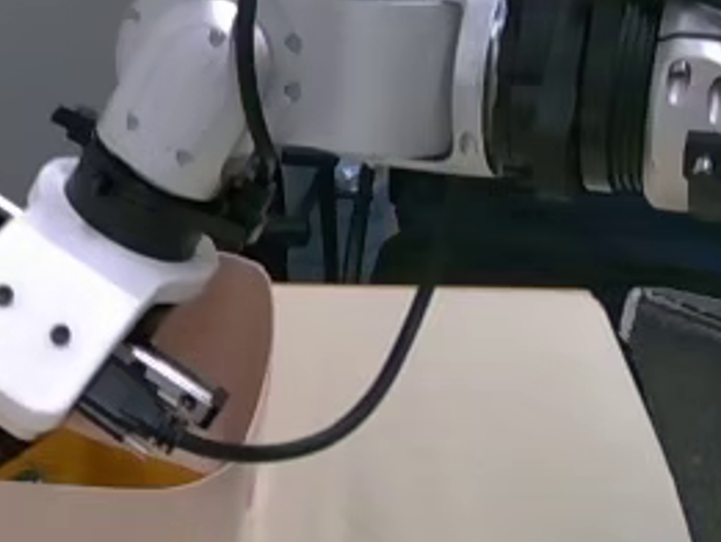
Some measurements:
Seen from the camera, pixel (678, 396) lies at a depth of 10 centimeters.
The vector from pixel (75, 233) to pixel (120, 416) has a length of 5 centimeters.
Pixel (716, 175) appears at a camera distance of 27 centimeters.
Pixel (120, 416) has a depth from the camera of 29 centimeters.
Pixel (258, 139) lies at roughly 29 centimeters from the camera.
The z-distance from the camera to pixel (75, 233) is 29 centimeters.
